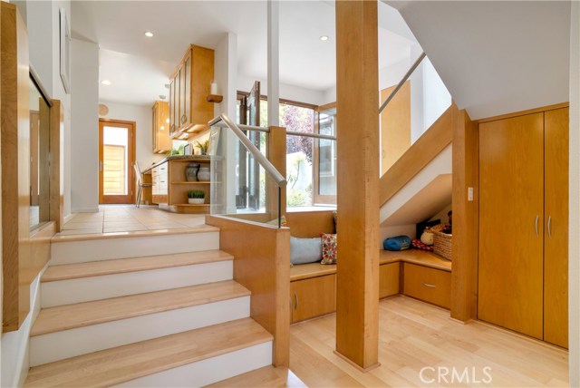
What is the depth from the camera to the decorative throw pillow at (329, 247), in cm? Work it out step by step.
Edge pixels: (328, 233), (328, 264)
True size parallel to the image plane: about 33.0 cm
Apparent size = 264 - 233 = 31 px
Focal length: about 310 px
Depth = focal length * true size / apparent size = 310 * 33.0 / 31 = 330.0 cm
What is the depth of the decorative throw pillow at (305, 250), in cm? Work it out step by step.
Edge pixels: (290, 250), (321, 250)
True size parallel to the image plane: about 33.5 cm
Apparent size = 321 - 290 = 31 px
Depth = focal length * true size / apparent size = 310 * 33.5 / 31 = 335.0 cm
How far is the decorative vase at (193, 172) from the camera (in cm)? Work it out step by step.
Edge pixels: (192, 163), (192, 181)
True size parallel to the image plane: about 28.5 cm
Apparent size = 181 - 163 = 18 px
Depth = focal length * true size / apparent size = 310 * 28.5 / 18 = 490.8 cm
